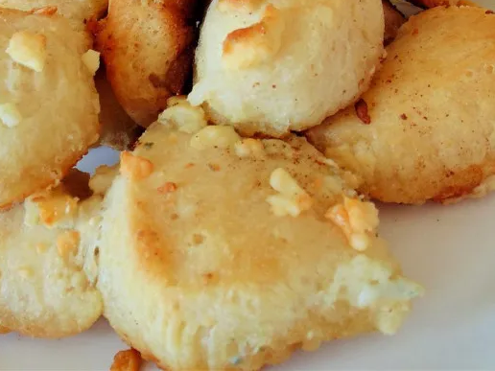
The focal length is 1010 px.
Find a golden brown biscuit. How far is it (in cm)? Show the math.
Pixel: (239, 248)
Edge pixels: (104, 214), (417, 294)
Size in the image = sqrt((417 - 104)**2 + (294 - 214)**2) = 323 px
Real size ~ 6.0 cm
Distance = focal length * real size / size in the image = 1010 * 6.0 / 323 = 18.8 cm
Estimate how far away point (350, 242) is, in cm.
18.8
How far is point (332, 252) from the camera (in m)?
0.187
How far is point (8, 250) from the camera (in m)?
0.204
